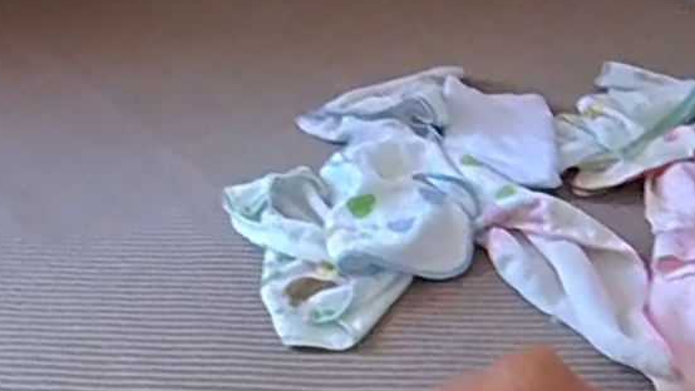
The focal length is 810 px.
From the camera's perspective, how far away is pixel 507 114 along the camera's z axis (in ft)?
3.57

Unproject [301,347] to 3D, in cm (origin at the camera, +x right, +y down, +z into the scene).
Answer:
(-4.0, 14.5, 79.4)

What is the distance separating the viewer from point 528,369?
0.35 metres

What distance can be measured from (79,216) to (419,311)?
443 mm

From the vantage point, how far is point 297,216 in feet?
3.13

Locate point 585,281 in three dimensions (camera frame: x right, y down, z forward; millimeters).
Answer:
(236, 86, 779)

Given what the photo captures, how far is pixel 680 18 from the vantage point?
4.604 feet

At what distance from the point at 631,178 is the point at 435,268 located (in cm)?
29.1

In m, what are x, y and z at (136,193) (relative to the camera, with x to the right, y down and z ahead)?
(-0.250, -0.002, 1.054)

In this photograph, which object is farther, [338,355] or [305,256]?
[305,256]

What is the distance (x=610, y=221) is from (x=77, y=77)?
0.88 meters

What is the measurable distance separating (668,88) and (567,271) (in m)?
0.41

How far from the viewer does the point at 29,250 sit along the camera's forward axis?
997 mm

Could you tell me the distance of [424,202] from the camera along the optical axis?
87.6 centimetres

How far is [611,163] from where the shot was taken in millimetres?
959

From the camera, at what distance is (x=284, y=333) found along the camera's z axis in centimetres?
80.8

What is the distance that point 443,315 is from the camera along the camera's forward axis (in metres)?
0.82

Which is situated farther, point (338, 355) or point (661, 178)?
point (661, 178)

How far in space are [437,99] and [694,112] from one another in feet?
1.14

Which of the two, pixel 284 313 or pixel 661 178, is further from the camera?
pixel 661 178

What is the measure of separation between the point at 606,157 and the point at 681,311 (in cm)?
27.2
